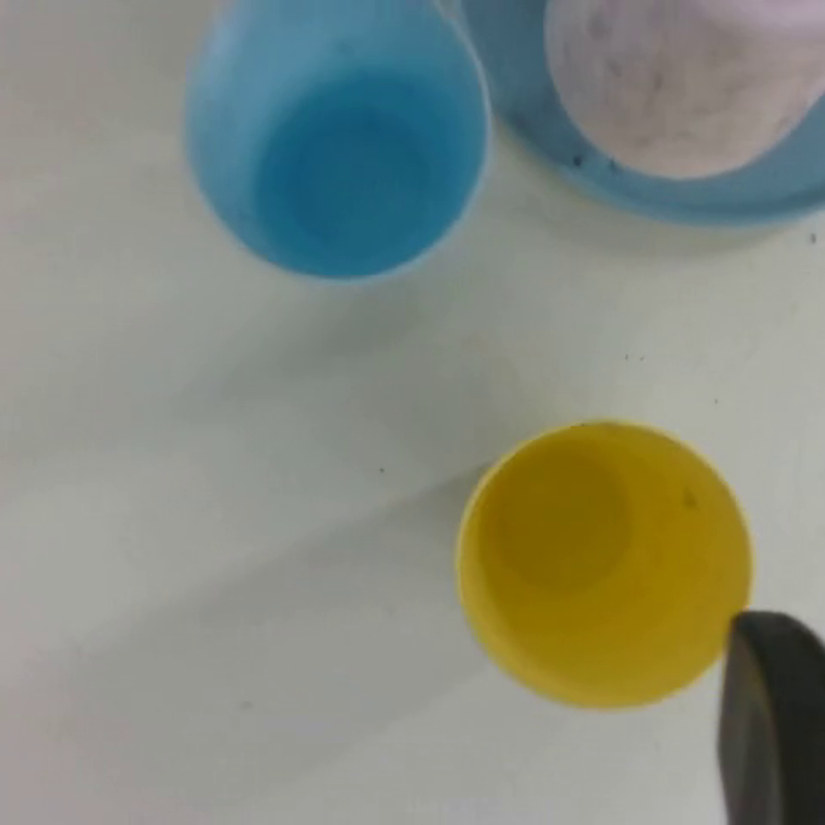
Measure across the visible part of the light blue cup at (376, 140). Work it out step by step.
Physical size ≈ 9.0 cm
Edge pixels: (186, 140), (488, 140)
Size in the image = 488 − 186 = 302 px
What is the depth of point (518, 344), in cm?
37.9
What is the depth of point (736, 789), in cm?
10.6
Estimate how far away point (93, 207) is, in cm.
38.4
